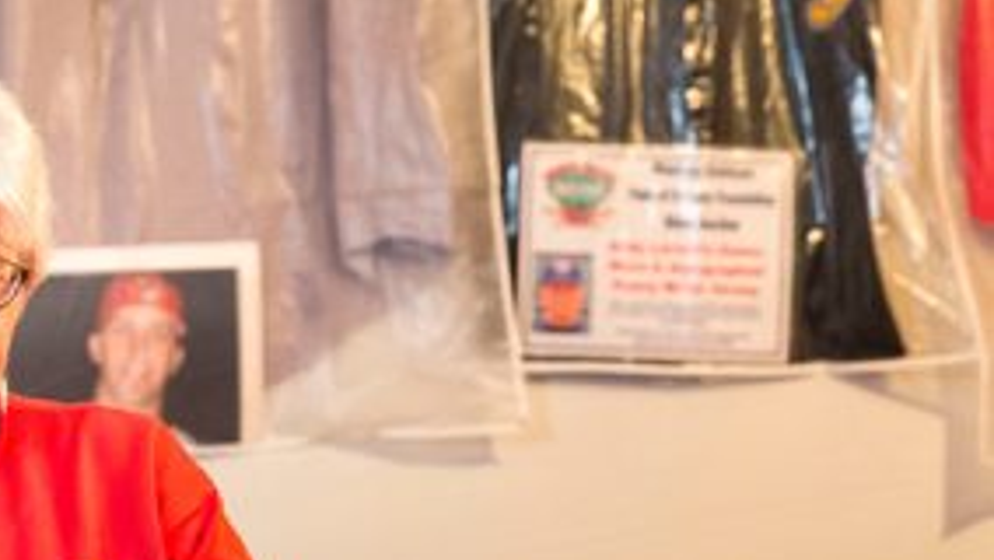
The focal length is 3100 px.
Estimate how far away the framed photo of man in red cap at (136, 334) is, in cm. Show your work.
Edge pixels: (13, 347), (262, 345)
Actual size ≈ 27.5 cm
Size in the image = √((262 - 13)² + (347 - 345)²) = 249 px
Depth = focal length × actual size / size in the image = 3100 × 27.5 / 249 = 342.4 cm
